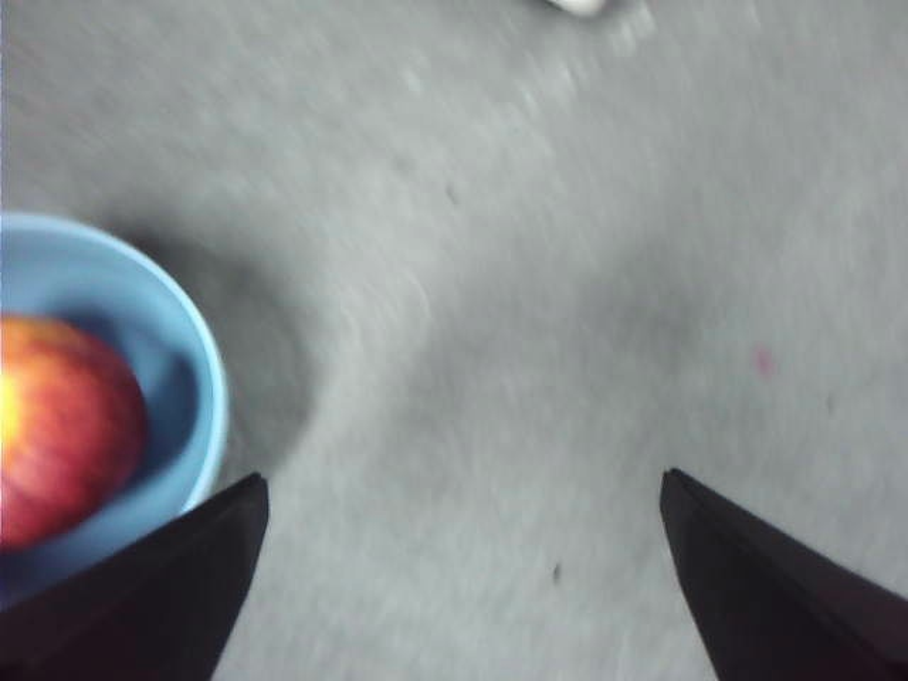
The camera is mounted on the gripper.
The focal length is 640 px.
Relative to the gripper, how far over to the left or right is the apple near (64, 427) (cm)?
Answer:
11.0 centimeters to the left
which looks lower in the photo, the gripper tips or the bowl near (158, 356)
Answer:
the gripper tips
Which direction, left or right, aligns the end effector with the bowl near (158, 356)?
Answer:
left
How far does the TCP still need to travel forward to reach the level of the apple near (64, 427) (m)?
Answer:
0.051 meters
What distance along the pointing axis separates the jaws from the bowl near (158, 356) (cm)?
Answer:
11.1 centimeters
